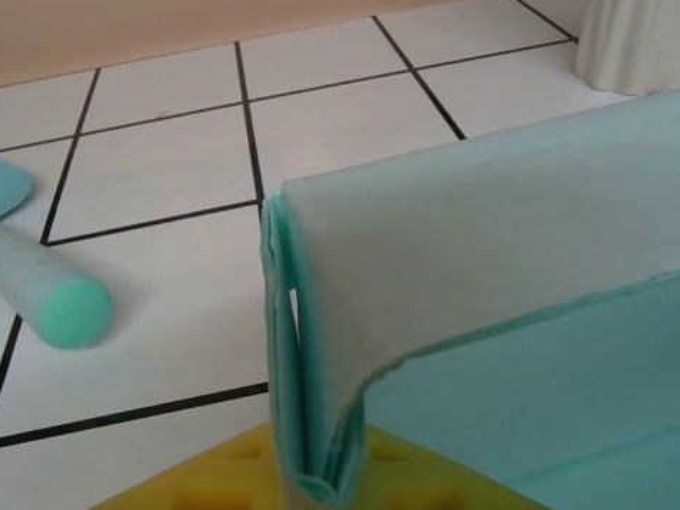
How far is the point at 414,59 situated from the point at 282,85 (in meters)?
0.08

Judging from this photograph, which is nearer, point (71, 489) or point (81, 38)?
point (71, 489)

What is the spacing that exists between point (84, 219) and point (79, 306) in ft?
0.30

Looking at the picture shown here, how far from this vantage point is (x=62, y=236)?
24.9cm

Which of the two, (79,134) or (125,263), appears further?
(79,134)

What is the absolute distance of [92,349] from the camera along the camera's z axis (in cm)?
19.7

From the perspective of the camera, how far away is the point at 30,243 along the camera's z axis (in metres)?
0.21

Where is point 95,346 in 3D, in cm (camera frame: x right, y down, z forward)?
(-8.7, 3.3, 19.8)

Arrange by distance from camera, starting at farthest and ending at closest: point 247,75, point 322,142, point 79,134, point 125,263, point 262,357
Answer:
point 247,75
point 79,134
point 322,142
point 125,263
point 262,357

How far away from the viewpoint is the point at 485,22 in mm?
376

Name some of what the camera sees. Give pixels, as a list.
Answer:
- box wall (502, 246)

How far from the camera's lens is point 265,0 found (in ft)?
1.37

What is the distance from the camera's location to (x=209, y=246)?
234mm

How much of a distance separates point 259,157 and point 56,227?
0.10 m

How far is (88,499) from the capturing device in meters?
0.16

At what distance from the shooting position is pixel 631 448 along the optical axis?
5.65 inches

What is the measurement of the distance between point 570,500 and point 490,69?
9.80 inches

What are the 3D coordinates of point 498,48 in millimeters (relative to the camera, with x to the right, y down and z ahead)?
(95, -125, 345)
